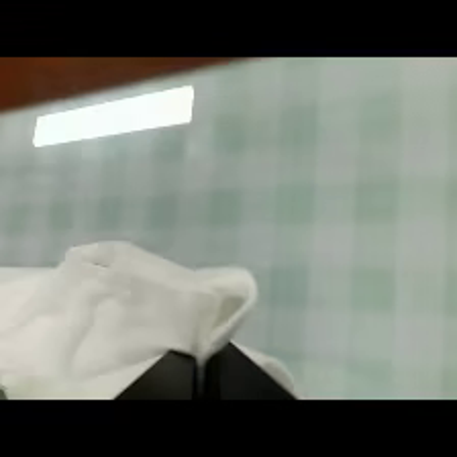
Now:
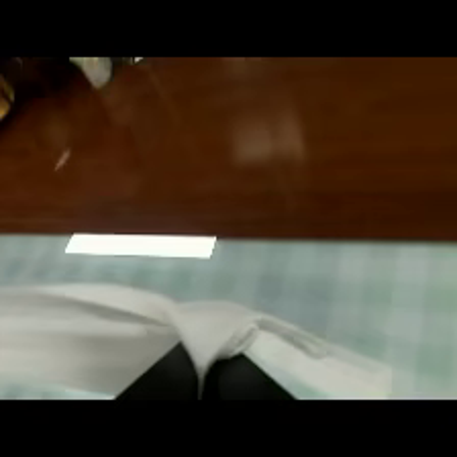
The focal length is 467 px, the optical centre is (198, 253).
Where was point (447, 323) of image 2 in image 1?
out of view
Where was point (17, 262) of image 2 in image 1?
out of view
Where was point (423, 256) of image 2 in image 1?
out of view
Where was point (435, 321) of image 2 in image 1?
out of view
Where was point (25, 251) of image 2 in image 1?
out of view
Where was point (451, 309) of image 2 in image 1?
out of view
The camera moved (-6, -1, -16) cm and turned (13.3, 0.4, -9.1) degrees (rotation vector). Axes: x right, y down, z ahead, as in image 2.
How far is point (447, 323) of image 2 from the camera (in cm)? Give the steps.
In image 1: out of view, so can't triangulate
Depth by eye: about 58.2 cm
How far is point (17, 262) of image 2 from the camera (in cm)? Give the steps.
In image 1: out of view, so can't triangulate
Depth by eye: about 93.3 cm
